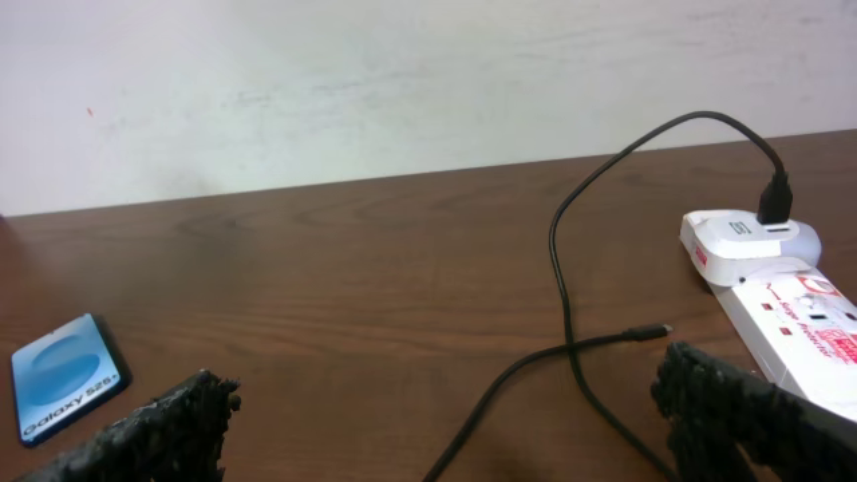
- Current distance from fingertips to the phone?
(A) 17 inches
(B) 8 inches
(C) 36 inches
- A
